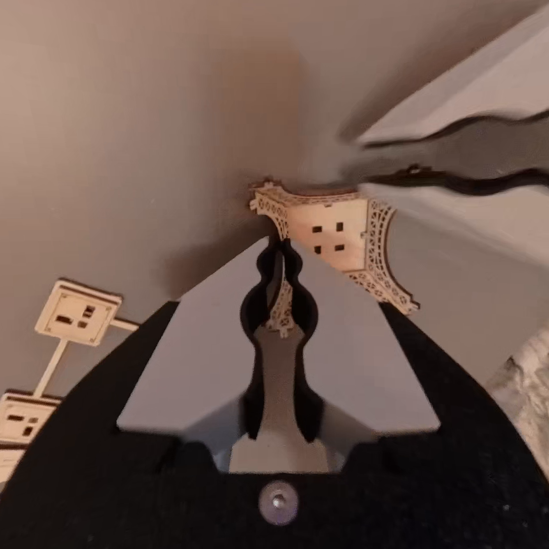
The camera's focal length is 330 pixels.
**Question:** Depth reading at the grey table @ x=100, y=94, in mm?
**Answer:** 115 millimetres.

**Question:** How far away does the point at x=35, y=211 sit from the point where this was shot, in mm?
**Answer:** 123 millimetres.

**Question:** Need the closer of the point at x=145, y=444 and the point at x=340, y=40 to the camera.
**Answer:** The point at x=145, y=444.

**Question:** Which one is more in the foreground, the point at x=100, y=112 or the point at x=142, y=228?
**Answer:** The point at x=100, y=112.

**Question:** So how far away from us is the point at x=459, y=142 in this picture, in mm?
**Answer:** 172 millimetres.

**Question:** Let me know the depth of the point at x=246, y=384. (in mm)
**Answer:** 72 millimetres.

